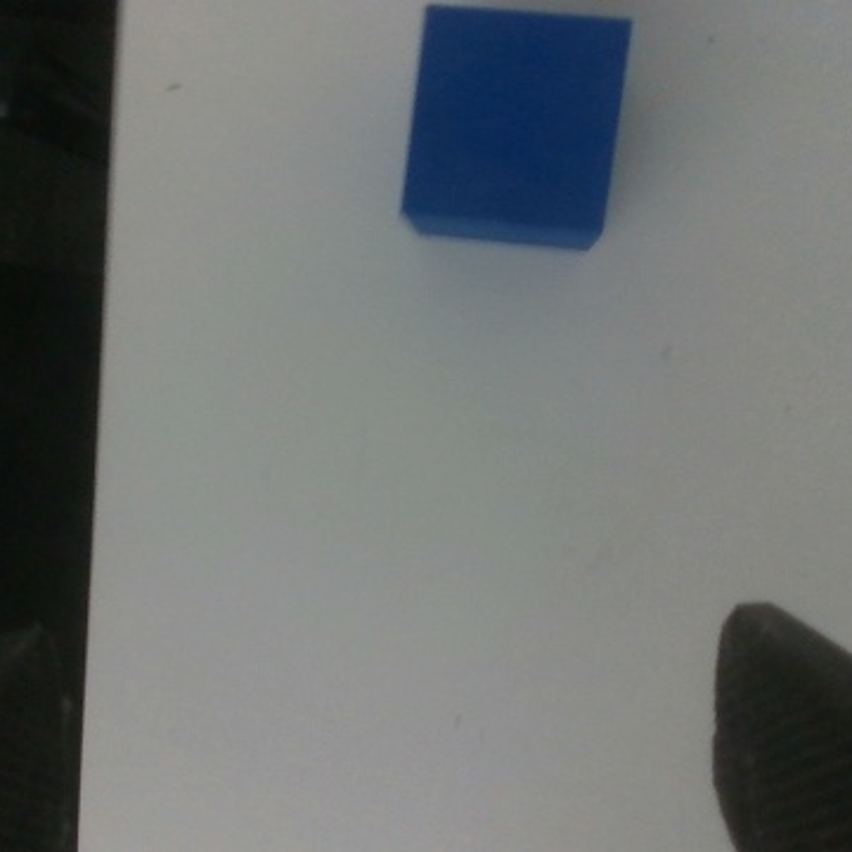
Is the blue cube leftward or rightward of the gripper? right
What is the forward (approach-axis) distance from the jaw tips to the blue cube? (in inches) 6.2 in
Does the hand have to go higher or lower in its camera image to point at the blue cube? up
